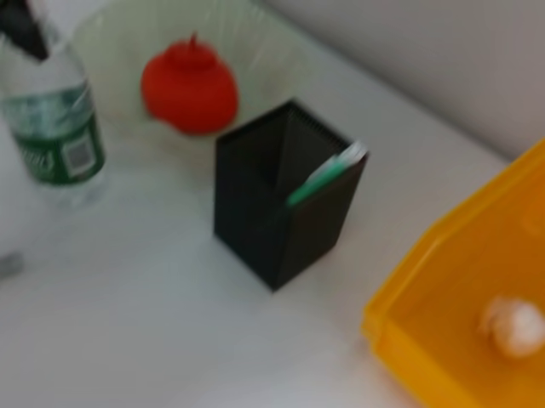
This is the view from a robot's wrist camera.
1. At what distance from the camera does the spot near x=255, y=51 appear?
The distance between the lens and the spot near x=255, y=51 is 52.6 centimeters.
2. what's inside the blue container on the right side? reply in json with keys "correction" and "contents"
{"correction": "the container on the right is yellow-orange, not blue", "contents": "a small whitish roundish object"}
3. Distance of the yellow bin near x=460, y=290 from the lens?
The camera is separated from the yellow bin near x=460, y=290 by 40.5 centimeters.
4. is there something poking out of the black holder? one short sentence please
yes, a green and white item is sticking up out of it.
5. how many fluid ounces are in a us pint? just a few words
16 fluid ounces
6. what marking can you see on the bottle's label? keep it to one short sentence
there's a white barcode-like patch on the green label.
